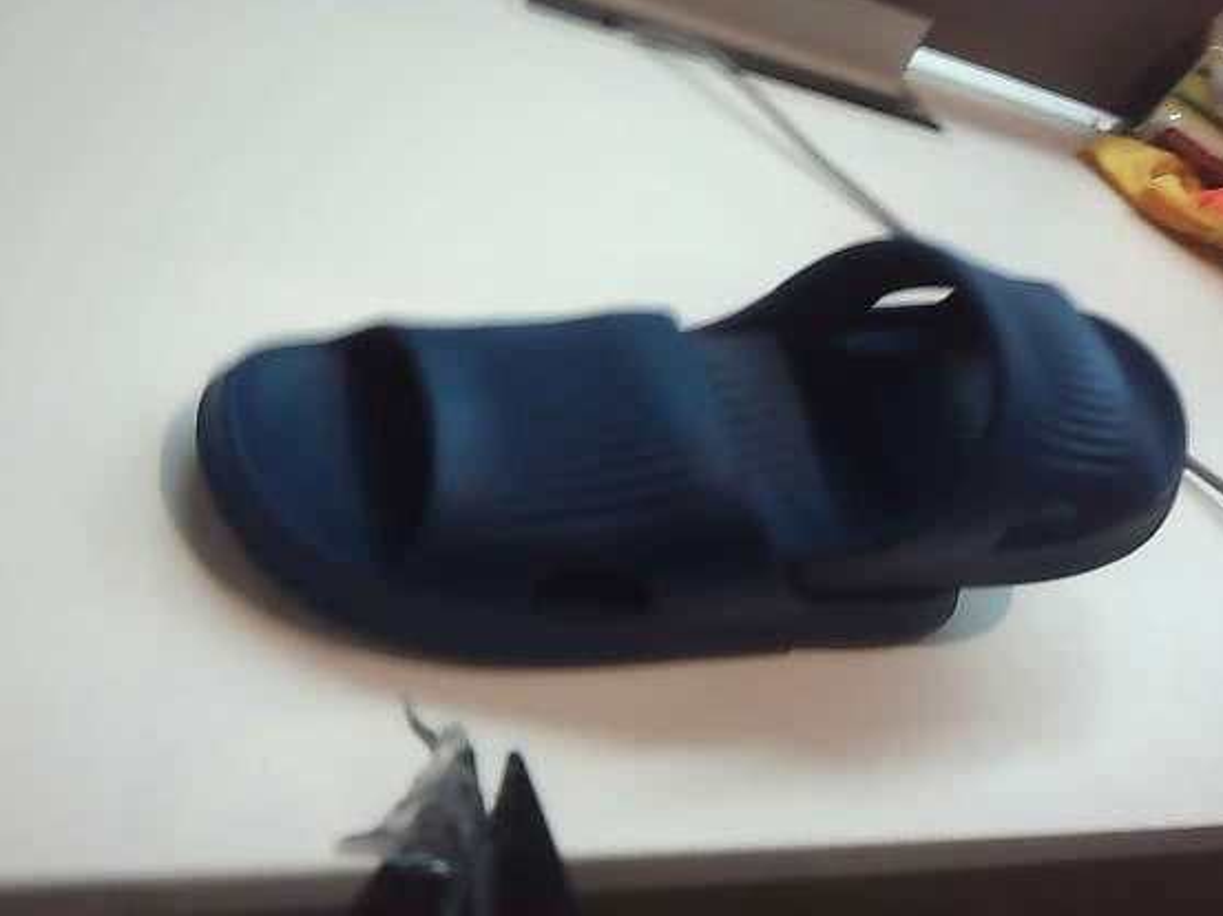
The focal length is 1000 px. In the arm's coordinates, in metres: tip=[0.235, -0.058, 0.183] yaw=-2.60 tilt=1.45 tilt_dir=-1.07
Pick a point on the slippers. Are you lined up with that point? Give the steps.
Slippers: pixel (699, 463)
Going straight down, the gripper lands: below the image
Error right in the image: about 0.073 m
Error up in the image: about 0.166 m
Image right, in the arm's axes = (cos(yaw), sin(yaw)) = (cos(-2.60), sin(-2.60)) = (-0.857, -0.516)
Image up, in the arm's axes = (-sin(yaw), cos(yaw)) = (0.516, -0.857)
Move = error right * image right + error up * image up = 0.073 * (-0.857, -0.516) + 0.166 * (0.516, -0.857) = (0.023, -0.180) m
Goal = tip + move = (0.235, -0.058) + (0.023, -0.180) = (0.258, -0.238) m
Length of the move = sqrt(0.023^2 + (-0.180)^2) = 0.181 m
Lined up (within 0.02 m)? 0.181 >= 0.02, so no
